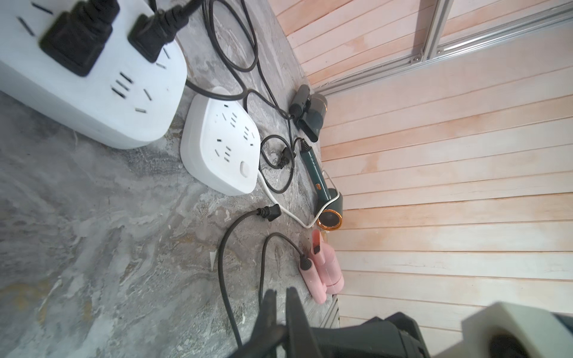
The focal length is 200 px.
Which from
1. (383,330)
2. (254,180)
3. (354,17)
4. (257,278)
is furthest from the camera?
(354,17)

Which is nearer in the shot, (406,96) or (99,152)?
(99,152)

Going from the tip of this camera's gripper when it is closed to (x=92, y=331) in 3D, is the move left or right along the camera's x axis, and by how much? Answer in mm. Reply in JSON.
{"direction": "left", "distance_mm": 114}

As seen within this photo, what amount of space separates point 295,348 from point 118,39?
0.182 metres

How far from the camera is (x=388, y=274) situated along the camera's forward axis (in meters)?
0.657

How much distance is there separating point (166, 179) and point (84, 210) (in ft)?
0.193

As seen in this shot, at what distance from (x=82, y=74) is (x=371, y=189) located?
29.12 inches

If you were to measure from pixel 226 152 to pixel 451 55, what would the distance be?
803 mm

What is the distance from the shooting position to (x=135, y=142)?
13.3cm

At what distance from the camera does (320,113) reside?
1.667ft

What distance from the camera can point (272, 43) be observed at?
1.427 feet

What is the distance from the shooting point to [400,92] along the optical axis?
692mm

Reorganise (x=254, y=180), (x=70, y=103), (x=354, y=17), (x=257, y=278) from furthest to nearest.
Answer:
(x=354, y=17) > (x=257, y=278) > (x=254, y=180) > (x=70, y=103)

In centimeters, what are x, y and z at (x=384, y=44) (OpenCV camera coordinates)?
(31.9, -40.3, 62.2)

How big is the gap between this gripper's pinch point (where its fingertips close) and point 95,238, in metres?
0.124

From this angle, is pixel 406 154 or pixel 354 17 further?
pixel 406 154

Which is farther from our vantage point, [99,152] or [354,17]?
[354,17]

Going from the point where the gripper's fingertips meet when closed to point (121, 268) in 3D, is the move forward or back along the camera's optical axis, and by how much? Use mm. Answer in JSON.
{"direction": "forward", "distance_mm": 43}

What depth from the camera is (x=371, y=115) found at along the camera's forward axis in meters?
0.725

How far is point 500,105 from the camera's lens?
0.583 m

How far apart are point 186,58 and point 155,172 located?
0.403 ft

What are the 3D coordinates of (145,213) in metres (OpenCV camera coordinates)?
(-0.106, 0.022, 0.157)

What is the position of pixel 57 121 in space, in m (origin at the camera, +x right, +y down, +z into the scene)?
(-0.129, -0.033, 0.115)

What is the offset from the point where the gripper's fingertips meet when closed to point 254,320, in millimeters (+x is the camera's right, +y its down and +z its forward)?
(-36, 120, 170)

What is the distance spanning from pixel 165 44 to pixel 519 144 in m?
0.859

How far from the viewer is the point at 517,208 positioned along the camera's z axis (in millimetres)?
554

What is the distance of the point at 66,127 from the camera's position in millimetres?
121
